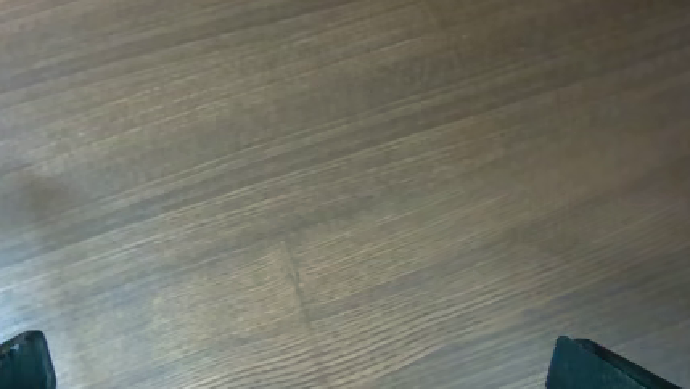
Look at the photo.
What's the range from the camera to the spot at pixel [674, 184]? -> 36.9 cm, roughly.
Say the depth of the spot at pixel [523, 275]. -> The spot at pixel [523, 275] sits about 34.7 cm away.
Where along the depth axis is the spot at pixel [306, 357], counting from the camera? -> About 32.8 cm from the camera.
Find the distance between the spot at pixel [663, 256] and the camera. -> Looks like 35.4 cm.
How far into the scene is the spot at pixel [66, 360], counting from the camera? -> Somewhere near 32.2 cm.
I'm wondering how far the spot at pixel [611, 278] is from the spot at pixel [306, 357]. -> 20.3 cm
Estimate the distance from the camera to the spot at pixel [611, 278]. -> It's about 34.9 cm away.
